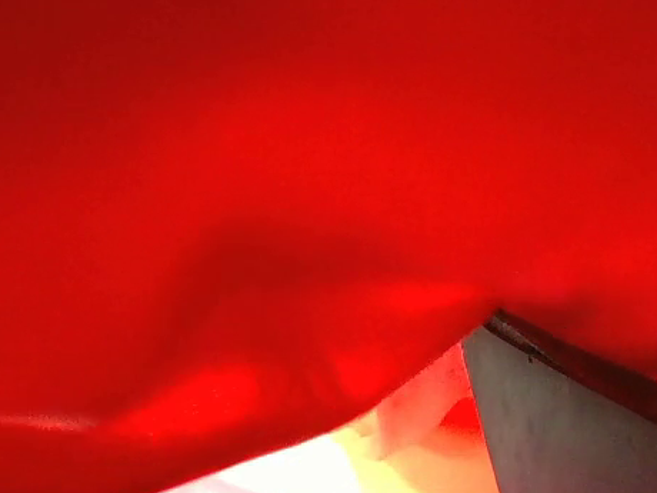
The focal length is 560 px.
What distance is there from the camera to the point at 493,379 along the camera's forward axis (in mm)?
128

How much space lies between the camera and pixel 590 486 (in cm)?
8.6

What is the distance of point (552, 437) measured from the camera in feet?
0.322

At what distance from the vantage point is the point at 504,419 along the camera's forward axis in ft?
0.396

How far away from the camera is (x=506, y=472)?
0.120 metres

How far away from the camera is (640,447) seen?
73mm

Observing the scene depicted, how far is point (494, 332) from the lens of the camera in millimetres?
127

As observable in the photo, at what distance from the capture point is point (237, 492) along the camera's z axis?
1.113 ft
